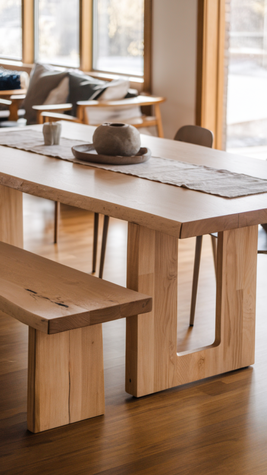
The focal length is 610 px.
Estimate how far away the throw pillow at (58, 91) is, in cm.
569.9
